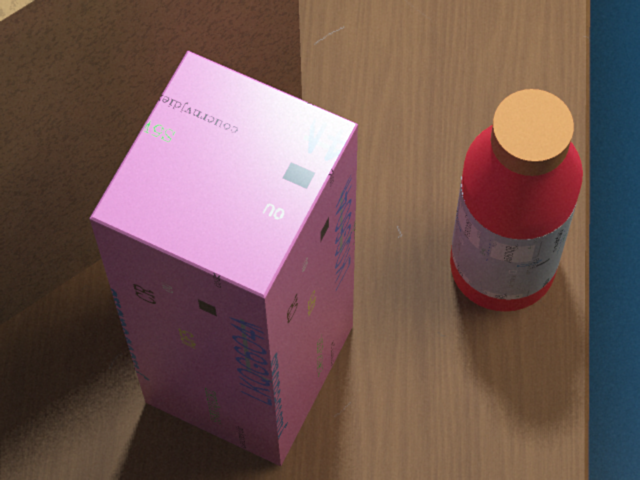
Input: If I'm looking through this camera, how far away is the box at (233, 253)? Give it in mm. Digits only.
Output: 607
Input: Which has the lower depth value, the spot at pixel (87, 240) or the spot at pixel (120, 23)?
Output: spot at pixel (120, 23)
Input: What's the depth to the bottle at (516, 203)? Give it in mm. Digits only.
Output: 714
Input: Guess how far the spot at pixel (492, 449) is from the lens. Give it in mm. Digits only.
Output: 784
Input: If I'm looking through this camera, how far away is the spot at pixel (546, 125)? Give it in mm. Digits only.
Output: 693
